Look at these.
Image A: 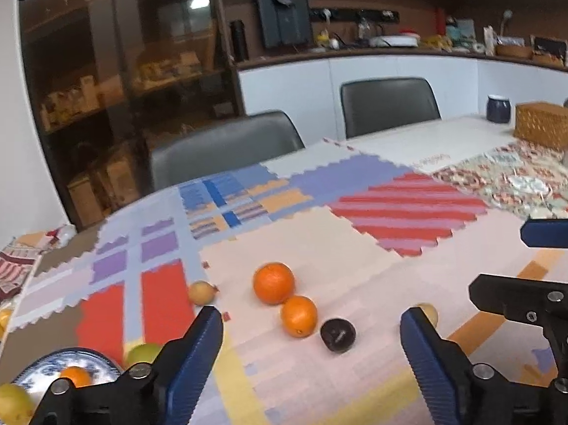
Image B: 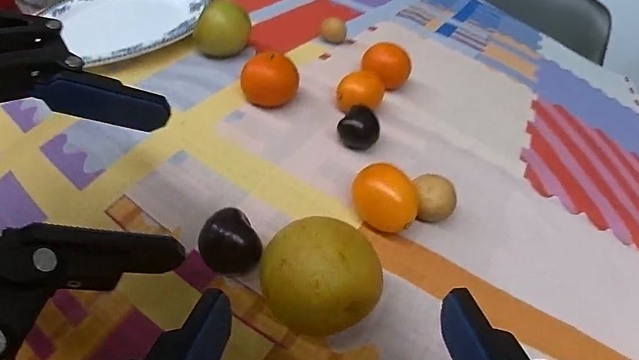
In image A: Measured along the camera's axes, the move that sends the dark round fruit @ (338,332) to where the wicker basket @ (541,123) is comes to 57 centimetres right, 35 centimetres up and 36 centimetres forward.
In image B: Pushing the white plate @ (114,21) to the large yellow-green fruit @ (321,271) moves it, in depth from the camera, closer
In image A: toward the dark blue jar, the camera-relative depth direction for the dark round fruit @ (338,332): farther
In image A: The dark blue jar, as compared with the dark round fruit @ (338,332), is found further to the right in the image.
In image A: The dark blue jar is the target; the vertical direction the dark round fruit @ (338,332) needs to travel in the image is up.
